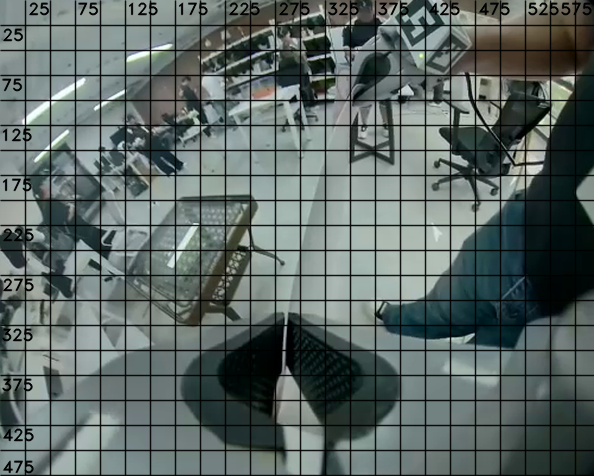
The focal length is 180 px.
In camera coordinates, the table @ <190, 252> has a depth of 0.75 meters.
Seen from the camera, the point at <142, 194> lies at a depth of 2.99 meters.
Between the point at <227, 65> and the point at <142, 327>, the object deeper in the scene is the point at <227, 65>.
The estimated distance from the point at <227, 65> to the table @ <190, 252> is 4.11 meters.
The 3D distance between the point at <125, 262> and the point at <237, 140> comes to 2.92 meters.
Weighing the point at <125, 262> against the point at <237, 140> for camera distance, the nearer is the point at <125, 262>.
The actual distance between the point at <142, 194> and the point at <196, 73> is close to 3.04 meters.
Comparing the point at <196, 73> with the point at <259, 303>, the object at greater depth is the point at <196, 73>.
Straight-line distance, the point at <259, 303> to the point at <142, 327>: 1.22 meters.
